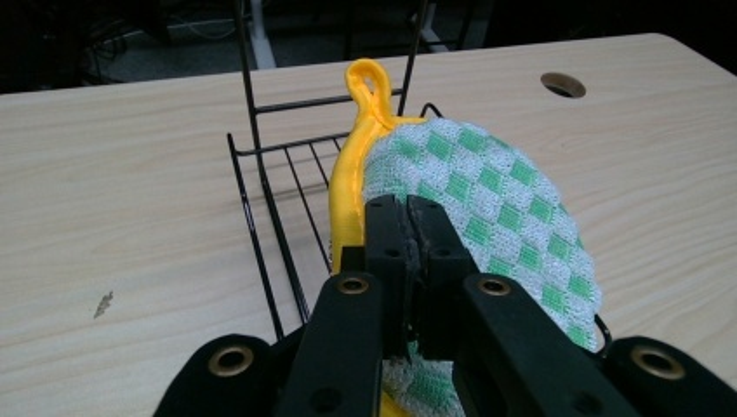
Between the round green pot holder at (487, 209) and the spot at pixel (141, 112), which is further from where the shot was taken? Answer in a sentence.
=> From the camera's viewpoint, the farther of the spot at pixel (141, 112) and the round green pot holder at (487, 209) is the spot at pixel (141, 112).
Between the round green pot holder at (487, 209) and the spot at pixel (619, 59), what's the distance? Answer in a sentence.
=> The vector from the round green pot holder at (487, 209) to the spot at pixel (619, 59) has a length of 0.469 m.
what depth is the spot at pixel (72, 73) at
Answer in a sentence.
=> The camera sees the spot at pixel (72, 73) at a depth of 1.223 m.
